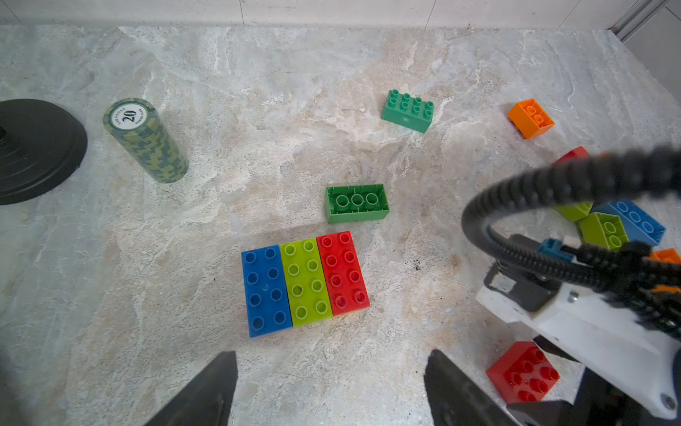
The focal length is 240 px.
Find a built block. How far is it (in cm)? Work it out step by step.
Pixel: (344, 277)
Edges: (324, 276), (360, 268)
Span in pixels = sqrt((360 - 324)^2 + (276 - 268)^2) = 37 px
Real span: about 3.0 cm
Depth = focal length * real span / span in pixels = 240 * 3.0 / 37 = 19.5 cm
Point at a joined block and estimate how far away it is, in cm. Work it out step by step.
Pixel: (308, 295)
Edges: (286, 286), (324, 278)
Span in pixels = sqrt((324 - 286)^2 + (286 - 278)^2) = 39 px
Real span: about 3.1 cm
Depth = focal length * real span / span in pixels = 240 * 3.1 / 39 = 19.1 cm
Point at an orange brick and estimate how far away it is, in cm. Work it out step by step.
Pixel: (530, 119)
Edges: (518, 128), (542, 109)
Span in pixels = sqrt((542 - 518)^2 + (128 - 109)^2) = 31 px
Real span: about 4.1 cm
Depth = focal length * real span / span in pixels = 240 * 4.1 / 31 = 31.7 cm
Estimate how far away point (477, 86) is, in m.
0.370
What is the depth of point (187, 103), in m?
0.291
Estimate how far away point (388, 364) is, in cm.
20.8
